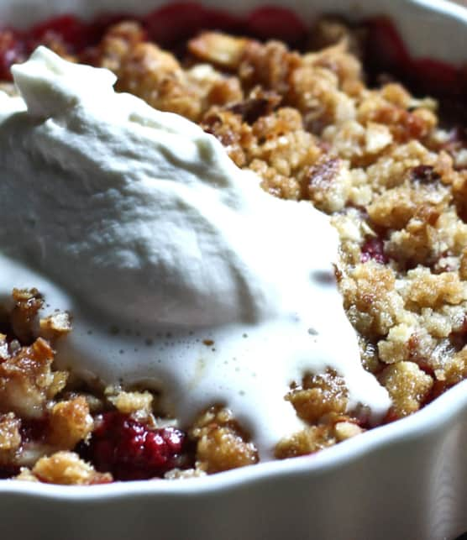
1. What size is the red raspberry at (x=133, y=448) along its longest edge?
2.1cm.
